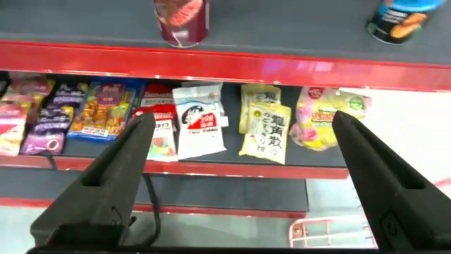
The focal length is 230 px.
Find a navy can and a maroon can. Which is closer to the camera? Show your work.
Navy can: at (398, 20), depth ≈ 29.2 cm
Maroon can: at (182, 14), depth ≈ 25.3 cm
Compare the depths: 25.3 < 29.2
Answer: maroon can
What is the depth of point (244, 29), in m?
0.318
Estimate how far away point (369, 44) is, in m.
0.313
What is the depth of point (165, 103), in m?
0.727
